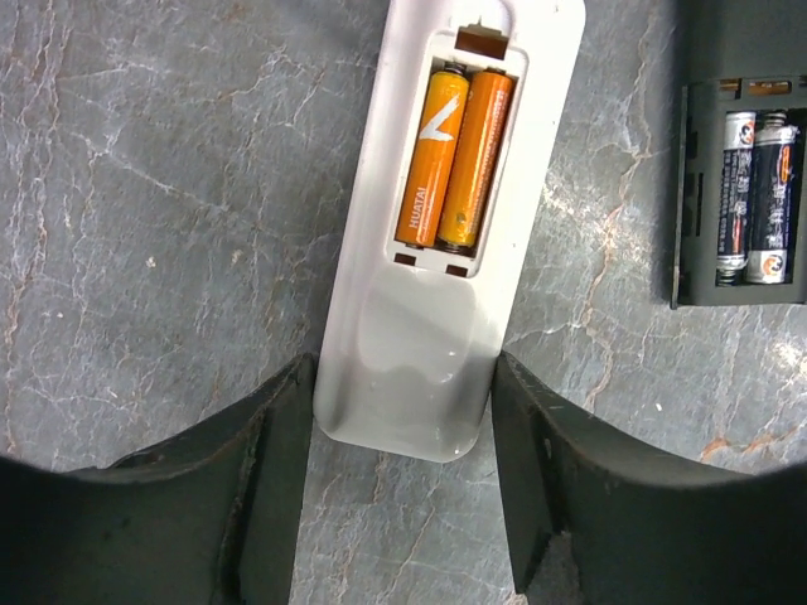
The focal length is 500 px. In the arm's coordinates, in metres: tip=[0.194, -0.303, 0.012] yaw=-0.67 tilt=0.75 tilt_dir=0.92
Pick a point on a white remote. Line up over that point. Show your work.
White remote: pixel (416, 366)
Where the gripper would land: (403, 368)
Error right in the image ≈ 0.004 m
Error up in the image ≈ 0.005 m
Image right, in the arm's axes = (cos(yaw), sin(yaw)) = (cos(-0.67), sin(-0.67)) = (0.784, -0.621)
Image up, in the arm's axes = (-sin(yaw), cos(yaw)) = (0.621, 0.784)
Move = error right · image right + error up · image up = 0.004 · (0.784, -0.621) + 0.005 · (0.621, 0.784) = (0.006, 0.001) m
Target = tip + move = (0.194, -0.303) + (0.006, 0.001) = (0.200, -0.302) m
Distance to move = √(0.006² + 0.001²) = 0.006 m
Lined up already (within 0.02 m)? 0.006 < 0.02, so yes
